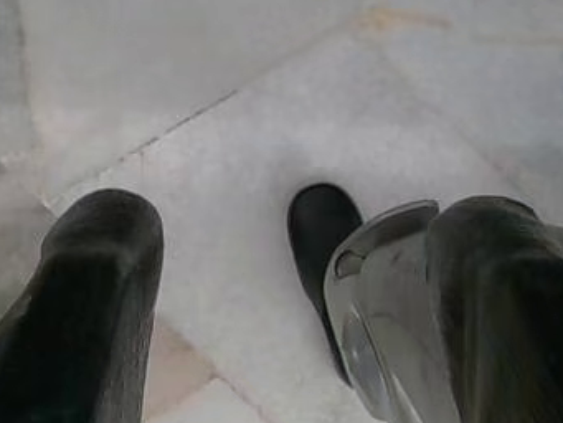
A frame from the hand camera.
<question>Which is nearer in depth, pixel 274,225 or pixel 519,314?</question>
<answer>pixel 519,314</answer>
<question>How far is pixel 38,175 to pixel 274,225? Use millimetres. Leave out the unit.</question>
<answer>227</answer>
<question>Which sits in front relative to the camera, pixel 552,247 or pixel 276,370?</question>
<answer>pixel 552,247</answer>
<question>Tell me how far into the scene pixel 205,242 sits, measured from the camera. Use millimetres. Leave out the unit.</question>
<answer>625</answer>
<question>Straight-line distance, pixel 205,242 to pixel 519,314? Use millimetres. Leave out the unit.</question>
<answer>559</answer>
